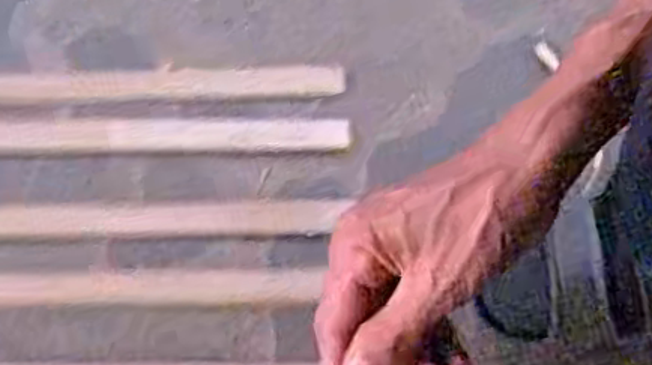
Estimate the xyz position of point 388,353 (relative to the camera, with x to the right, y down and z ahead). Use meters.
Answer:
(0.027, 0.074, 0.392)

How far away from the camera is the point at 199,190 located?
58.0 cm

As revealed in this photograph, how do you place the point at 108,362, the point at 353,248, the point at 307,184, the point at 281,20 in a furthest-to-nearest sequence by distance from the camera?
the point at 281,20
the point at 307,184
the point at 108,362
the point at 353,248

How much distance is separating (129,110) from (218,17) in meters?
0.104

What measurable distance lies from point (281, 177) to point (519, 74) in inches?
6.88

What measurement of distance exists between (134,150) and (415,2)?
22.4cm

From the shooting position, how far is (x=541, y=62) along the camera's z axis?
24.69 inches

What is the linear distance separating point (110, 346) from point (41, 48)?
0.731 ft

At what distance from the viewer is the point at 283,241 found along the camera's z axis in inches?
22.24

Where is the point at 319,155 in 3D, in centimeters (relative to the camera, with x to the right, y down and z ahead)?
(-0.5, -1.7, 59.6)

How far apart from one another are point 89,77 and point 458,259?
32.4 centimetres

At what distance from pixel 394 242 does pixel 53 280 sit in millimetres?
251

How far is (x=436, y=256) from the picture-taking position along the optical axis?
1.268ft

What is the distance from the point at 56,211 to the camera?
0.566m

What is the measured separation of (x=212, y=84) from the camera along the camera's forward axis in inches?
24.11

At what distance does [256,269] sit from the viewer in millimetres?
557

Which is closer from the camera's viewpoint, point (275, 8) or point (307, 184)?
point (307, 184)

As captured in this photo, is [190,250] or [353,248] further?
[190,250]

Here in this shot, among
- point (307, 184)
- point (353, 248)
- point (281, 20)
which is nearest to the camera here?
point (353, 248)

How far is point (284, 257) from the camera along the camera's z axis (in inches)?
22.04

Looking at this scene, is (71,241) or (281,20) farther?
(281,20)

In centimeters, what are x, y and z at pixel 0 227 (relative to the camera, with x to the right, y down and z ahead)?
(-20.2, 2.8, 56.0)

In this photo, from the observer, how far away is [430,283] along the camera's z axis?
38.8cm
